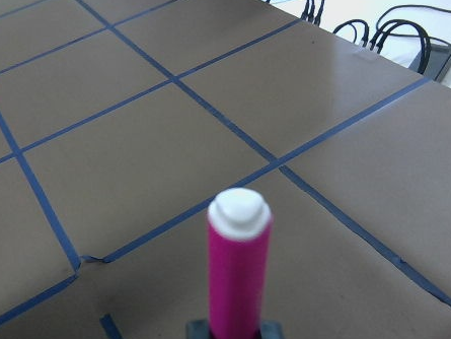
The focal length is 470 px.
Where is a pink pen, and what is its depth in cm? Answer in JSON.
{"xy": [240, 219], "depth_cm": 10.6}
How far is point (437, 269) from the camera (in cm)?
38.3
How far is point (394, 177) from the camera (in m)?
0.464
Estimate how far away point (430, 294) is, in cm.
36.7
